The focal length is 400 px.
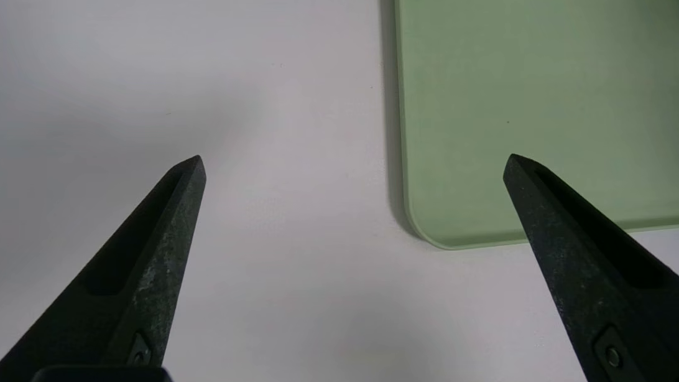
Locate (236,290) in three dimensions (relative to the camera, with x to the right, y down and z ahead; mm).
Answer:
(-63, 61, 243)

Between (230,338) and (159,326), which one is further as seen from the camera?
(230,338)

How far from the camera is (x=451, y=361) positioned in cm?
28.4

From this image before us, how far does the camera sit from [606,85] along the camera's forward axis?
31.7cm

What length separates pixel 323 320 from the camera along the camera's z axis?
0.847ft

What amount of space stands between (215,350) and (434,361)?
14.7cm

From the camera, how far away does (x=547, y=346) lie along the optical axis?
1.000 ft

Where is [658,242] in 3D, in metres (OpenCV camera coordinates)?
(0.256, 0.041, 0.332)

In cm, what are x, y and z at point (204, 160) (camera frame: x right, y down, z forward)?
(-8.1, -1.8, 23.7)

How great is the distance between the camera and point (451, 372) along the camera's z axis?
284mm

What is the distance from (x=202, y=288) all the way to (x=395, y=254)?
0.125 m

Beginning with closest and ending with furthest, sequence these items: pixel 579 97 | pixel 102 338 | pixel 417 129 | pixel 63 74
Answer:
pixel 102 338, pixel 63 74, pixel 417 129, pixel 579 97

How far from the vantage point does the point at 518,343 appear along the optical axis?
29.8 centimetres

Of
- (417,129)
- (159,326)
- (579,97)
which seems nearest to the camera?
(159,326)

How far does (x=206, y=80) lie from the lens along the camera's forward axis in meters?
0.236

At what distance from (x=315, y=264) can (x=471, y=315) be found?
11.9 centimetres

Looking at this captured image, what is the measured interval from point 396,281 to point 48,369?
23.1 centimetres

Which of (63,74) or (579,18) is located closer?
(63,74)

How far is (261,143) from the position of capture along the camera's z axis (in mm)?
246

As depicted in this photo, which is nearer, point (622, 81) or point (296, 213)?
point (296, 213)

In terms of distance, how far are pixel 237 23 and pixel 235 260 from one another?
0.145m

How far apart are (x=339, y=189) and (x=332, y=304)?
0.074 m

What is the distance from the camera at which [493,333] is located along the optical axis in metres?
0.292
